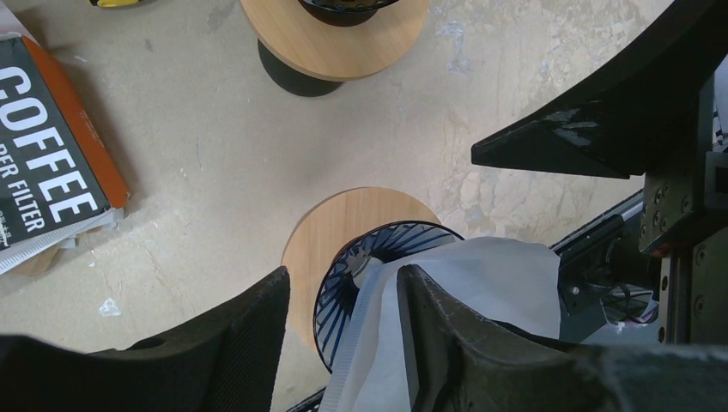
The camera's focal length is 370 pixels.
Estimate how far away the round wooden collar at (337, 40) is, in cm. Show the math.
True span ≈ 9.4 cm
Edge pixels: (261, 40), (414, 40)
Apparent span = 414 - 261 = 153 px
Distance from the camera = focal length · true span / apparent span = 370 · 9.4 / 153 = 22.7 cm
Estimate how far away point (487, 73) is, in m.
0.411
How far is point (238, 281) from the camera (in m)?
0.354
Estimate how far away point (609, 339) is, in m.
0.493
